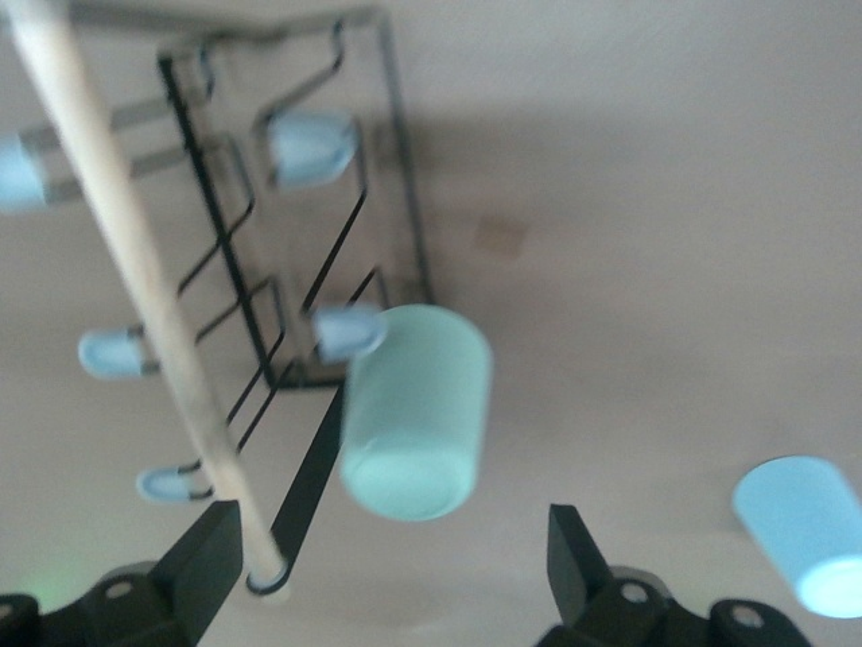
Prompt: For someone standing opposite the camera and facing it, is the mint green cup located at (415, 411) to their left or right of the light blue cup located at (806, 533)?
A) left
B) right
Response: B

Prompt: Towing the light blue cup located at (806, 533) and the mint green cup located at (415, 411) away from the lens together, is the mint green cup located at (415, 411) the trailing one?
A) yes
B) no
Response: A

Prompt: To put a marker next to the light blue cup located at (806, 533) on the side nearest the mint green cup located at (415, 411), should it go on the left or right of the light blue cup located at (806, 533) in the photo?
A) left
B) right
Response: A

